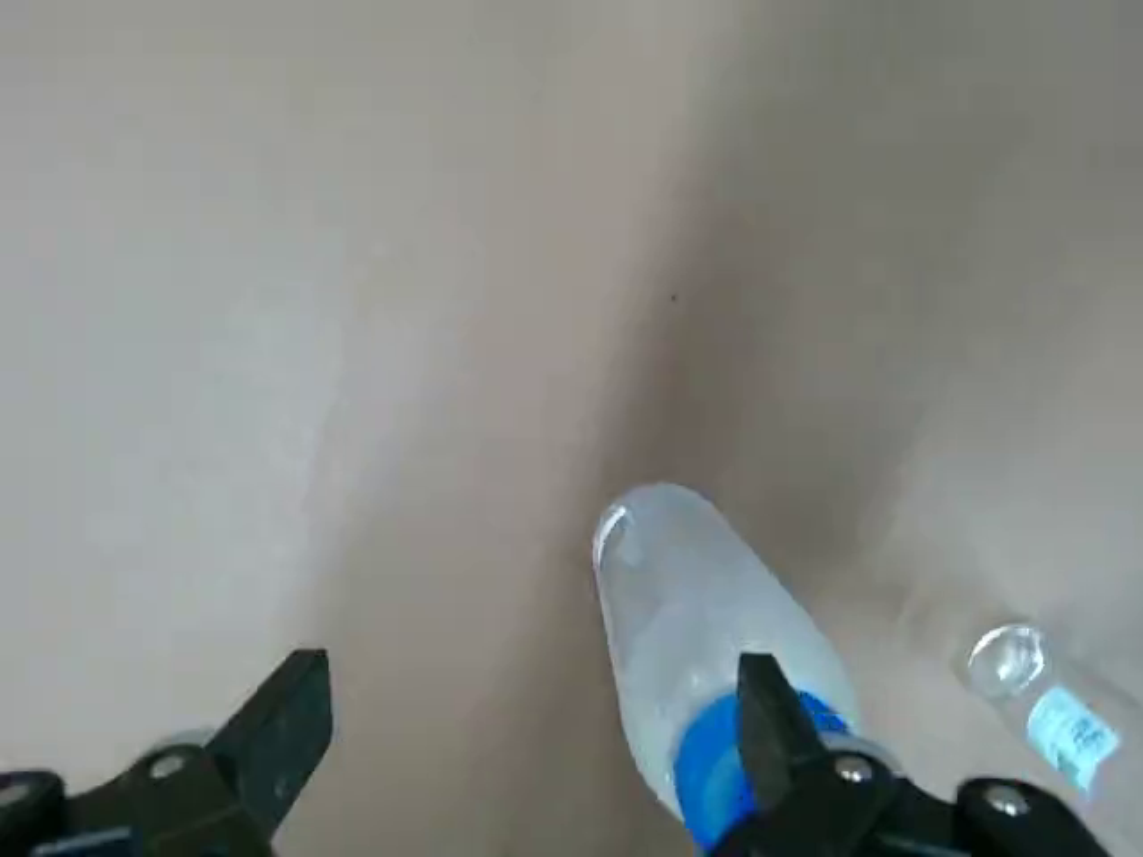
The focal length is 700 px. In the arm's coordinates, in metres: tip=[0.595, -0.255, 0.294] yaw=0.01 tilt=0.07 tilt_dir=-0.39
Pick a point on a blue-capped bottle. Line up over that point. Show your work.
Blue-capped bottle: pixel (688, 624)
Where the gripper would land: (539, 446)
Offset right in the image ≈ 0.052 m
Offset up in the image ≈ -0.027 m
Image right, in the arm's axes = (cos(yaw), sin(yaw)) = (cos(0.01), sin(0.01)) = (1.000, 0.010)
Image up, in the arm's axes = (-sin(yaw), cos(yaw)) = (-0.010, 1.000)
Move = offset right × image right + offset up × image up = 0.052 × (1.000, 0.010) + (-0.027) × (-0.010, 1.000) = (0.052, -0.026) m
Goal = tip + move = (0.595, -0.255) + (0.052, -0.026) = (0.647, -0.281) m
Length of the move = √(0.052² + (-0.026)²) = 0.058 m
Lined up already (within 0.02 m)? 0.058 ≥ 0.02, so no
